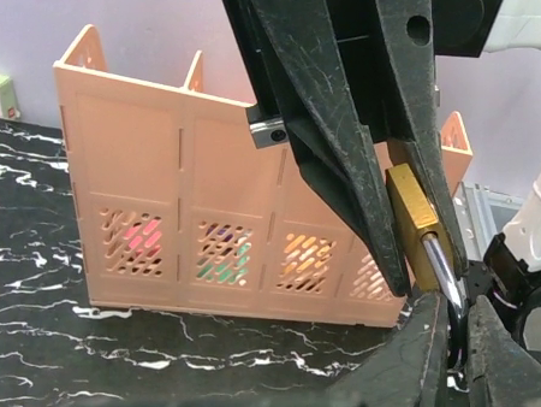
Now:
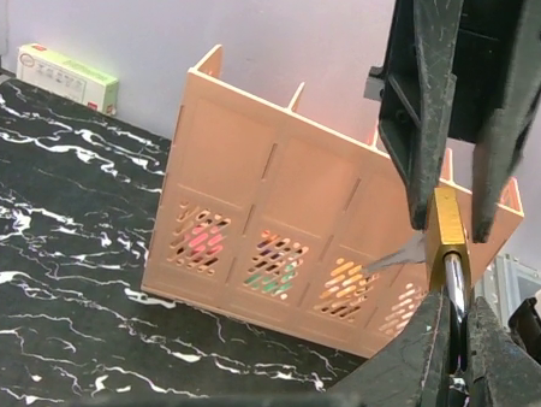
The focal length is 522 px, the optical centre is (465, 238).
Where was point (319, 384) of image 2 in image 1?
[300, 362]
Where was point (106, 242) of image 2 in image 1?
[41, 262]
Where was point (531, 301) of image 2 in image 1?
[501, 237]
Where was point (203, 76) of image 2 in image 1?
[73, 68]
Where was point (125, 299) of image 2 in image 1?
[76, 318]
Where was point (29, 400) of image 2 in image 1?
out of view
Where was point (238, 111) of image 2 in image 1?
[127, 101]
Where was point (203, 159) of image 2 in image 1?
[108, 160]
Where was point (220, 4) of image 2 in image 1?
out of view
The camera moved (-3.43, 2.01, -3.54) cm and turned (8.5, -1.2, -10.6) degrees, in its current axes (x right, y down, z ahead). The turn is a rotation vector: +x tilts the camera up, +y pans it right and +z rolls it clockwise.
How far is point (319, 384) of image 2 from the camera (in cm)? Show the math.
Match in image 1: (300, 362)
Lens distortion: small
Without the rotation = (300, 362) rotated by (-8.5, 1.2, 10.6) degrees = (277, 412)
Disparity in x = 277 - 319 = -42 px
Pixels from centre = 277 - 465 = -188 px
Depth = (focal length * move right - pixels from centre * move ahead) / disparity = (522 * (-3.43) - (-188) * (-3.54)) / (-42) = (-1790.46 - 665.52) / (-42) = -2455.98 / (-42) = 58.5 cm
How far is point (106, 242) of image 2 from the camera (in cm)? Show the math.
Match in image 1: (41, 262)
Lens distortion: too large to triangulate
Estimated depth ~ 58.8 cm
